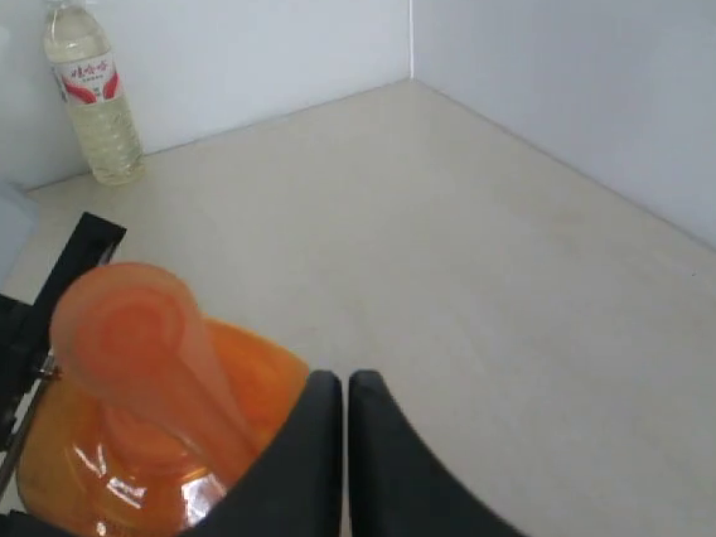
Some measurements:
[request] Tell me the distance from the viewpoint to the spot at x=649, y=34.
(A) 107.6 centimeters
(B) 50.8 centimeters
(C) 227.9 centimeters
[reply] B
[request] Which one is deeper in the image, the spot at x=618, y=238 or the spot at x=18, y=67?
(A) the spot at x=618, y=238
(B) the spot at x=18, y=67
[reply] B
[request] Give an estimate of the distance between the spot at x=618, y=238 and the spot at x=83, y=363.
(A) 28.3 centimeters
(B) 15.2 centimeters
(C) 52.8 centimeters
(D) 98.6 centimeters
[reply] C
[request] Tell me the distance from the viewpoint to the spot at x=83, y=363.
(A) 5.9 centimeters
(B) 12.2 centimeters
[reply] B
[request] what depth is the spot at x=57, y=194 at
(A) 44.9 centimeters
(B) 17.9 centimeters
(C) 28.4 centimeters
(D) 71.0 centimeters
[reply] D
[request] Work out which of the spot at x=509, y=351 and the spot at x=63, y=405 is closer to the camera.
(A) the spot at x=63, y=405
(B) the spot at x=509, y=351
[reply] A
